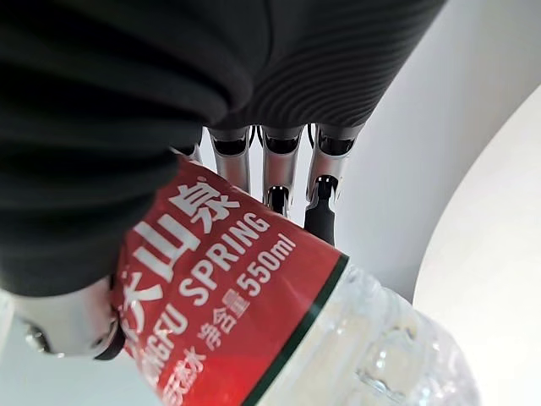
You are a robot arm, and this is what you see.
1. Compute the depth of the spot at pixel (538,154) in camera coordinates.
324 millimetres
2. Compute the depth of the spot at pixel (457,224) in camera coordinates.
440 millimetres
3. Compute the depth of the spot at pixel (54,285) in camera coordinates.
61 millimetres
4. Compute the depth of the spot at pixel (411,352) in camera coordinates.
64 millimetres
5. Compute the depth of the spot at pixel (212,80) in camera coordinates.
48 millimetres
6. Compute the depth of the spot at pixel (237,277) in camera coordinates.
69 millimetres
